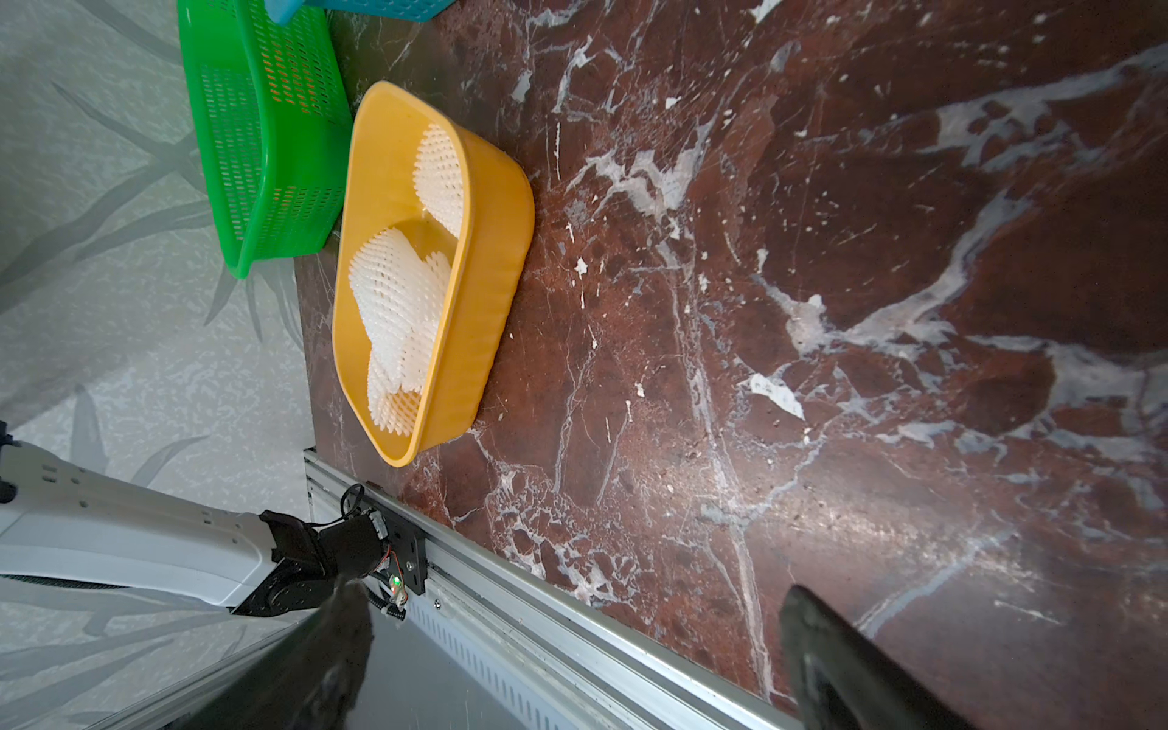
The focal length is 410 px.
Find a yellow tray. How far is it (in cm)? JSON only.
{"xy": [488, 252], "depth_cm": 25.2}
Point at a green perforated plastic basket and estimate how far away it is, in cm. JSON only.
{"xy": [274, 120], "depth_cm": 35.9}
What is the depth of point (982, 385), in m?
0.146
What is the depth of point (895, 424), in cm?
16.4
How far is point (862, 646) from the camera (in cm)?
7.3
